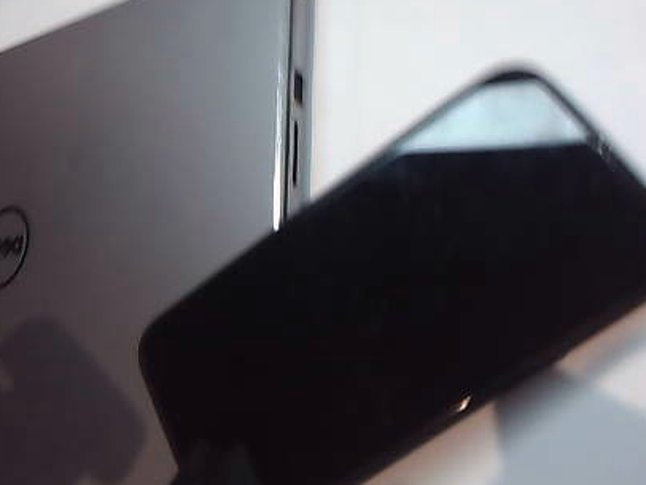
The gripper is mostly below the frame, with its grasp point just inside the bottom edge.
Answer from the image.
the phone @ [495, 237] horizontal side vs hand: Right
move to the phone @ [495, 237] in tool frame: 6.4 cm right, 3.5 cm down, 10.6 cm forward
